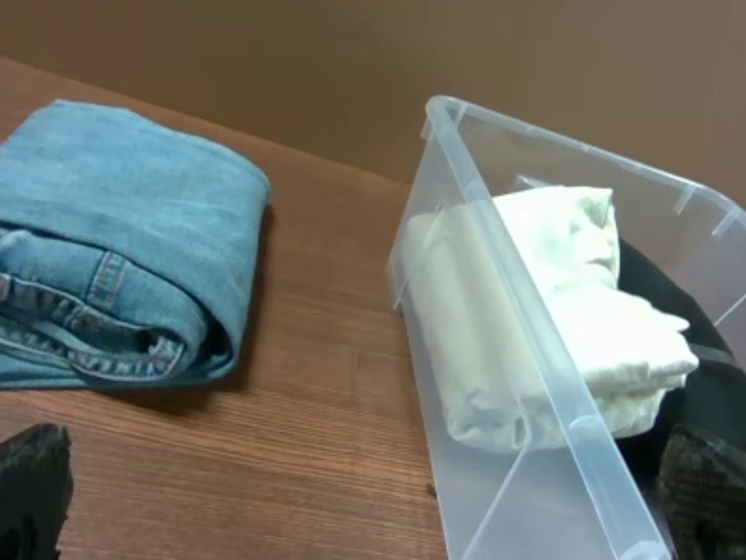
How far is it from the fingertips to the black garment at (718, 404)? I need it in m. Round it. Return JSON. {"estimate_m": 0.31}
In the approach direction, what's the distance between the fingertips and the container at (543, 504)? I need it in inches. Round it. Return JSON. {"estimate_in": 3}
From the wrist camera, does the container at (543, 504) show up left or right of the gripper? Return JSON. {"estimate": "right"}
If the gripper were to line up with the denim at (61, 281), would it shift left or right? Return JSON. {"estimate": "left"}
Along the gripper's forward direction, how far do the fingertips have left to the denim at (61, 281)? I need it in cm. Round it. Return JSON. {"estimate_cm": 17}
